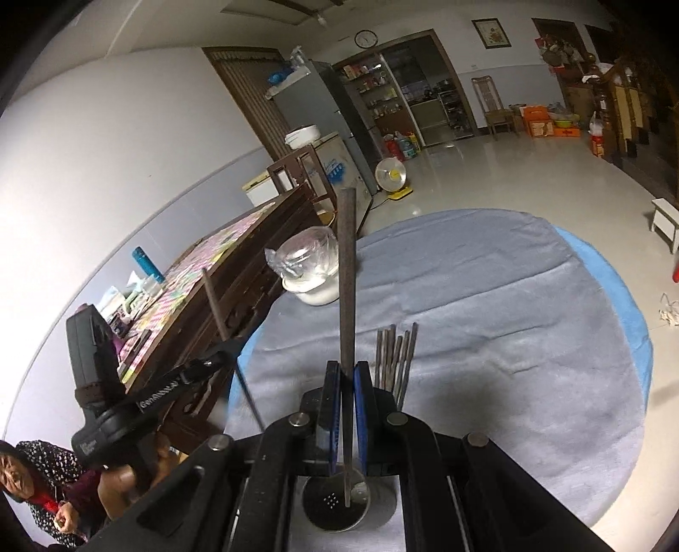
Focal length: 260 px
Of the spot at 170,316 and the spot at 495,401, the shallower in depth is the spot at 495,401.
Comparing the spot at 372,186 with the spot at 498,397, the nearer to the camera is the spot at 498,397.
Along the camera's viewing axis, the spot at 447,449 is 70 mm out.
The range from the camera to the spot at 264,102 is 2230 mm.
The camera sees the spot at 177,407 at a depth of 499 mm.
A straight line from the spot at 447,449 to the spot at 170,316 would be 673 mm long.
